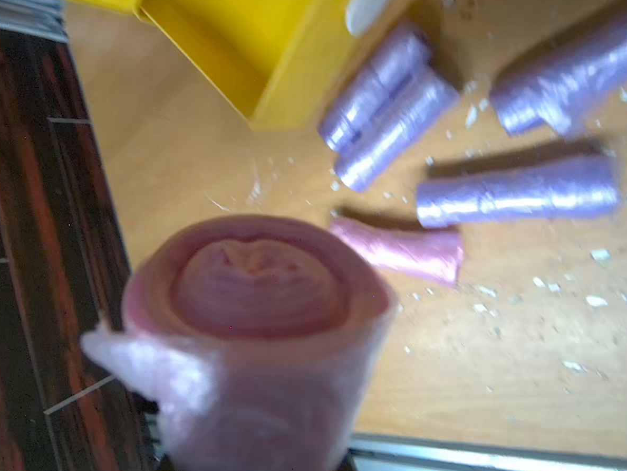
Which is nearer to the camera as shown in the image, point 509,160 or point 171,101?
point 509,160

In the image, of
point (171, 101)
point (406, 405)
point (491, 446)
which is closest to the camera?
point (491, 446)

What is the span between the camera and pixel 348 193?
0.344 m

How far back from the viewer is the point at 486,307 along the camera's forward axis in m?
0.308

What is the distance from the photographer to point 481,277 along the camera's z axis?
0.305m

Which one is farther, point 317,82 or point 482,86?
point 482,86

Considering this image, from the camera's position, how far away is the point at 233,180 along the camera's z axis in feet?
1.358

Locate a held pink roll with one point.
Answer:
[257, 320]

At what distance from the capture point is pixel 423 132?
28.1cm

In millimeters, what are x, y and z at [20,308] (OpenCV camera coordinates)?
(-449, 107, 478)

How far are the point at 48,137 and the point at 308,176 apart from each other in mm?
508

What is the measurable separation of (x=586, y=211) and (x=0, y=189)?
0.689 m

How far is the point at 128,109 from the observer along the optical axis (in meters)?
0.498

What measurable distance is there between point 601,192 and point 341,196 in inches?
6.94

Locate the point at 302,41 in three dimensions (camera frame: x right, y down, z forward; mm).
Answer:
(-7, -102, 194)

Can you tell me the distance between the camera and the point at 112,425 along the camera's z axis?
569 millimetres

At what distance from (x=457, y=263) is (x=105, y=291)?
0.571 metres

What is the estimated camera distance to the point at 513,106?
24.2 centimetres
